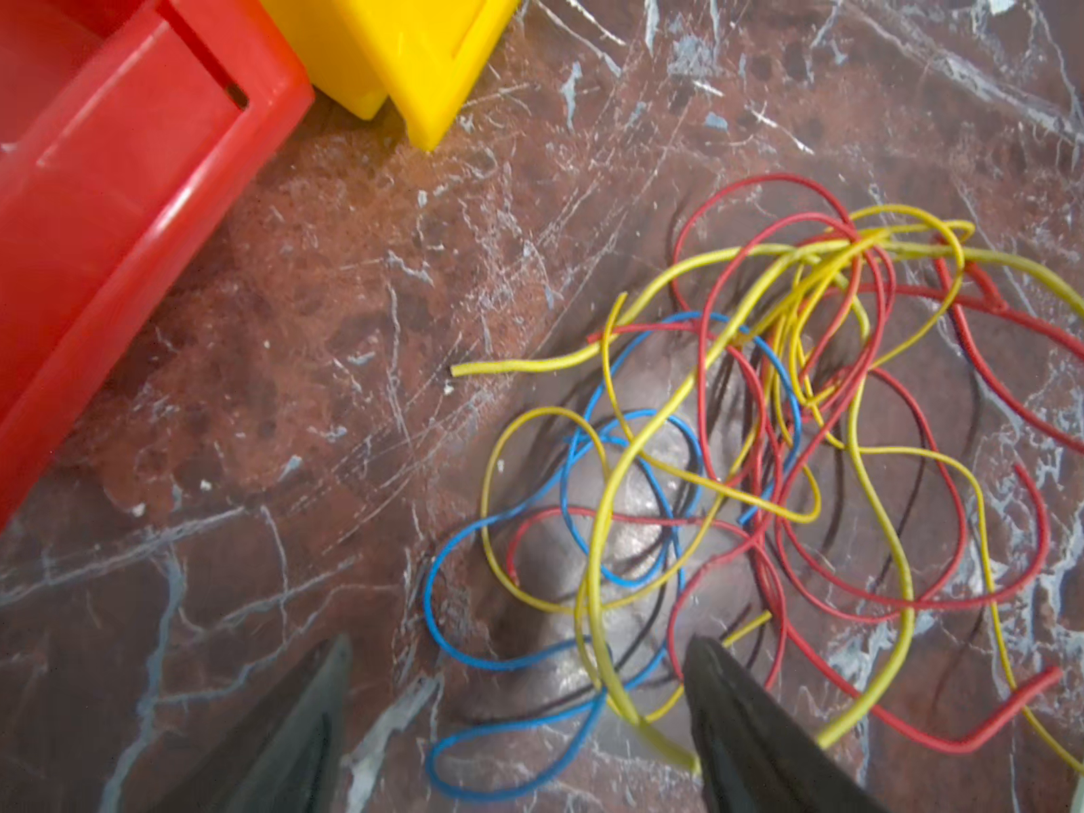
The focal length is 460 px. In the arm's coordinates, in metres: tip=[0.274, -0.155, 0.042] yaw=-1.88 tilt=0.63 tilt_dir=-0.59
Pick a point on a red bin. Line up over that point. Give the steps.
Red bin: pixel (78, 247)
Where the gripper would land: (489, 611)
Offset right in the picture ≈ -0.083 m
Offset up in the picture ≈ 0.075 m
Picture right, in the arm's axes = (cos(yaw), sin(yaw)) = (cos(-1.88), sin(-1.88)) = (-0.304, -0.953)
Picture up, in the arm's axes = (-sin(yaw), cos(yaw)) = (0.953, -0.304)
Move = offset right × picture right + offset up × picture up = -0.083 × (-0.304, -0.953) + 0.075 × (0.953, -0.304) = (0.097, 0.056) m
Target = tip + move = (0.274, -0.155) + (0.097, 0.056) = (0.371, -0.099) m
Length of the move = √(0.097² + 0.056²) = 0.112 m
Lined up before moving (within 0.02 m)? 0.112 ≥ 0.02, so no
